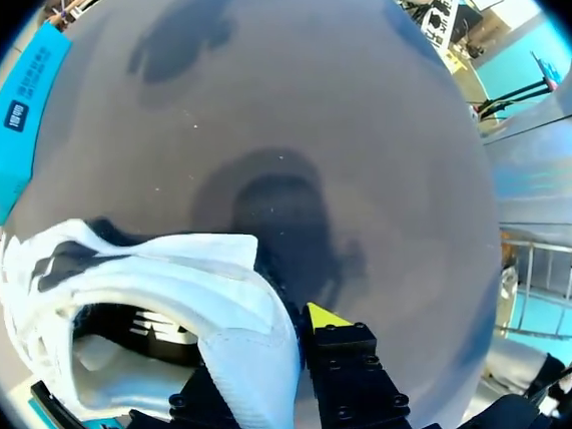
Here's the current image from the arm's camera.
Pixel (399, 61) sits 6 in from the camera.
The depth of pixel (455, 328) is 6 in.
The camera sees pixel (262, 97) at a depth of 6 in.
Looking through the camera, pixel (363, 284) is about 6 in away.
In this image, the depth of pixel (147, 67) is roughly 6 in.
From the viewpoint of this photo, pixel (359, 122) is 6 in away.
